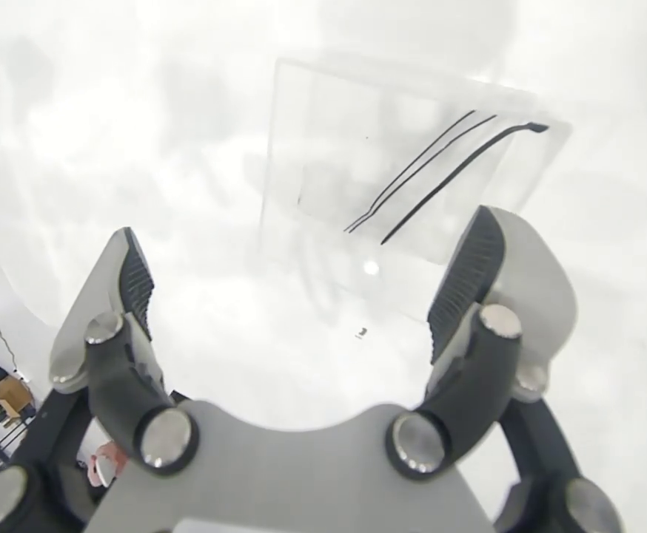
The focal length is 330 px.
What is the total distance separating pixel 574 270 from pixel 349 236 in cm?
10.1

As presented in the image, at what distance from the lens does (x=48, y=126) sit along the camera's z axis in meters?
0.219

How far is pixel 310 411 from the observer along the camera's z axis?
1.017ft

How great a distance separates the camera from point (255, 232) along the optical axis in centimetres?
21.0

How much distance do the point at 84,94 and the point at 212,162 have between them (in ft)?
0.348

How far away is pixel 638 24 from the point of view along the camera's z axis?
0.100 meters

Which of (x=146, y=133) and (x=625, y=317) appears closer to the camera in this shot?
(x=625, y=317)

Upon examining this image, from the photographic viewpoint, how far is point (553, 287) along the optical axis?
80 mm

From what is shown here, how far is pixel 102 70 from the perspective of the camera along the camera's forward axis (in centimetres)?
17.4

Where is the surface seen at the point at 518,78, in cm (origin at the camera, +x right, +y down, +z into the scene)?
(7.2, -7.0, 11.8)

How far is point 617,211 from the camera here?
0.137 m

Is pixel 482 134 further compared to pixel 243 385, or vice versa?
pixel 243 385

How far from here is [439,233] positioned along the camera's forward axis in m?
0.167

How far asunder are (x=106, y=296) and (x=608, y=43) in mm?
174

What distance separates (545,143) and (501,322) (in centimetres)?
9.4

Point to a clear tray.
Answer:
(312,138)

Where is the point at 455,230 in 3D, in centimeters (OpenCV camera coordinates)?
(6.3, -1.9, 16.4)

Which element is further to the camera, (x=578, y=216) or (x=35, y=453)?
(x=578, y=216)
